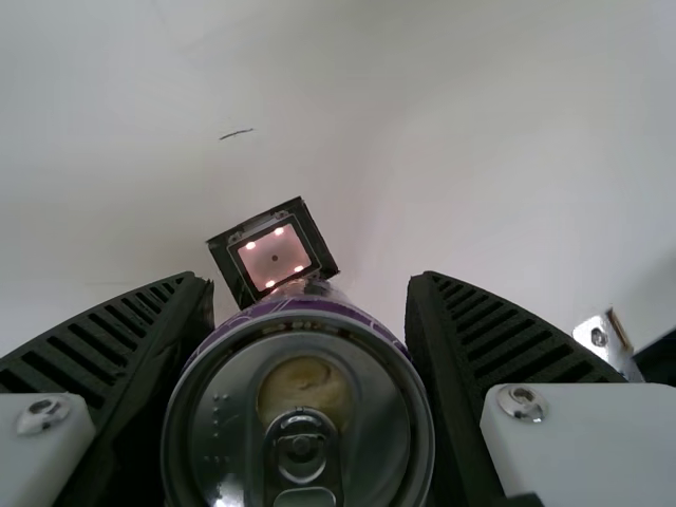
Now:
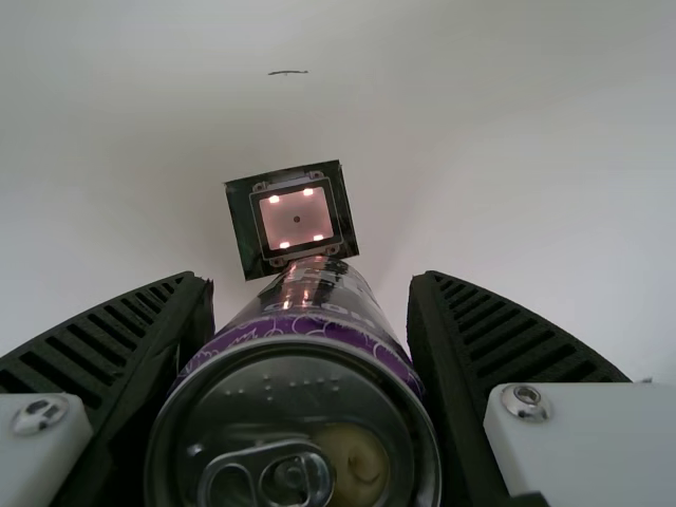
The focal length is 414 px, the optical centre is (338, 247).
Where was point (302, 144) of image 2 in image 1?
[263, 191]
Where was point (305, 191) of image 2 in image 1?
[276, 231]
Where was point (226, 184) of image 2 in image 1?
[208, 242]
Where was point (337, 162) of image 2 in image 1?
[299, 198]
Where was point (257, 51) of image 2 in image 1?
[203, 122]
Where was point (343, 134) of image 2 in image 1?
[297, 174]
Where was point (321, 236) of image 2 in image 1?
[301, 266]
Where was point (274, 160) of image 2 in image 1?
[242, 211]
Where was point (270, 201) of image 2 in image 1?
[248, 248]
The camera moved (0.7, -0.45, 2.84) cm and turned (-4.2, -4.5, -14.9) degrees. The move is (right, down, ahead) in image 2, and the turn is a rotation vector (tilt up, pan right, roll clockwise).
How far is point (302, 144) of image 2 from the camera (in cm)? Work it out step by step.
Same point in image 1: (263, 191)
Lens distortion: small
Corrected for the turn = (263, 191) rotated by (4.2, 4.5, 14.9) degrees = (316, 147)
Parallax in x = 316 - 302 = 14 px
Pixels from centre = 316 - 338 = -22 px
Depth = (focal length * move right - pixels from centre * move ahead) / parallax = (414 * 0.7 - (-22) * 2.84) / 14 = (289.8 - (-62.48)) / 14 = 352.28 / 14 = 25.2 cm
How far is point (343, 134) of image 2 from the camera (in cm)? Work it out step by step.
Same point in image 1: (297, 174)
Lens distortion: small
Corrected for the turn = (297, 174) rotated by (4.2, 4.5, 14.9) degrees = (353, 139)
Parallax in x = 353 - 343 = 10 px
Pixels from centre = 353 - 338 = 15 px
Depth = (focal length * move right - pixels from centre * move ahead) / parallax = (414 * 0.7 - 15 * 2.84) / 10 = (289.8 - 42.6) / 10 = 247.2 / 10 = 24.7 cm
